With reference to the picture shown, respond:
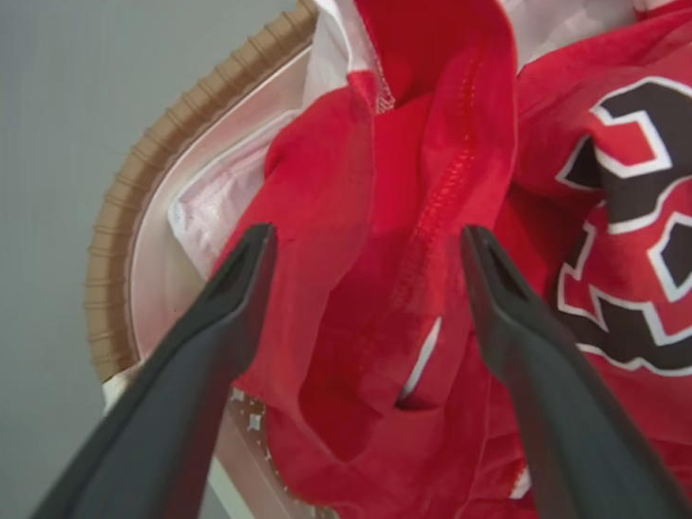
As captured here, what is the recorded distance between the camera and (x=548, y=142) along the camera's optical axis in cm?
12.1

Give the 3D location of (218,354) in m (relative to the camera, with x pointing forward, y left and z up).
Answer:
(0.076, 0.021, -0.015)

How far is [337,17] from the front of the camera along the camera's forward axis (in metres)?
0.104

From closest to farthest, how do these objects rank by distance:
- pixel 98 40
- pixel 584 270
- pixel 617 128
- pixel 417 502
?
pixel 617 128 < pixel 584 270 < pixel 417 502 < pixel 98 40

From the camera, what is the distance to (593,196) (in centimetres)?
12.3

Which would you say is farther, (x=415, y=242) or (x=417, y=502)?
(x=417, y=502)

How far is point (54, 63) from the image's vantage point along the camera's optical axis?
30.0cm

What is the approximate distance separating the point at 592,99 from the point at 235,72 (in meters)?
0.102

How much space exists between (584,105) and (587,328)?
6.7 centimetres

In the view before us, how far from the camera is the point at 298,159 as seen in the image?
0.444ft

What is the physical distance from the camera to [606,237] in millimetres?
113

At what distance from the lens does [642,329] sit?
121 millimetres

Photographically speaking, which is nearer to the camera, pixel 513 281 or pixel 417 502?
pixel 513 281

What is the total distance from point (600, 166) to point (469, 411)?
81 millimetres

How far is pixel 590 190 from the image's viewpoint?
121 millimetres

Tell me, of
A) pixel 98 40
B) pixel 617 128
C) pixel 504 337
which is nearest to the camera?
pixel 504 337

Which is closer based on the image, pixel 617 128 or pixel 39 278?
pixel 617 128

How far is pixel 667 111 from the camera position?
0.341 feet

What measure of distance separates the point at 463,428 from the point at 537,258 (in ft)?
0.190

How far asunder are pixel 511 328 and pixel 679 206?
66mm

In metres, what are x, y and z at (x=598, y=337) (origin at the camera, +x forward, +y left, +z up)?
(0.135, -0.075, -0.023)

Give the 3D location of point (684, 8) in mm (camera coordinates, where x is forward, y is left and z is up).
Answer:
(154, -126, 93)

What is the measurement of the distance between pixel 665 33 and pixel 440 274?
130 mm
